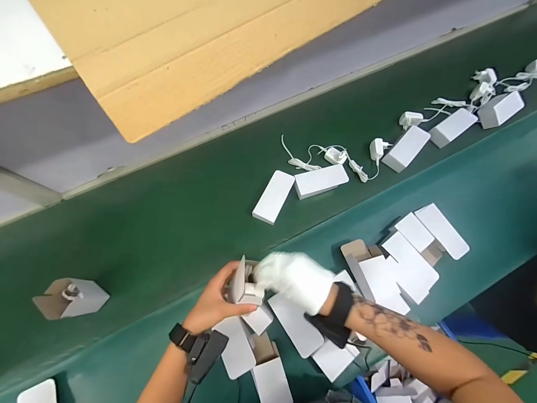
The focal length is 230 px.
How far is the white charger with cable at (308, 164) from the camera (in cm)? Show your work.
Edge pixels: (281, 143), (348, 157)
True size ≈ 20.6 cm
Apparent size = √((348 - 281)² + (157 - 143)²) = 68 px
Depth = focal length × true size / apparent size = 230 × 20.6 / 68 = 69.7 cm
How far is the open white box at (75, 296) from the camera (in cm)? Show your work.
Edge pixels: (34, 303), (106, 291)
True size ≈ 16.5 cm
Apparent size = √((106 - 34)² + (303 - 291)²) = 73 px
Depth = focal length × true size / apparent size = 230 × 16.5 / 73 = 52.0 cm
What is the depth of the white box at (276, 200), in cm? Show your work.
Edge pixels: (285, 172), (262, 221)
True size ≈ 14.7 cm
Apparent size = √((285 - 262)² + (221 - 172)²) = 54 px
Depth = focal length × true size / apparent size = 230 × 14.7 / 54 = 62.6 cm
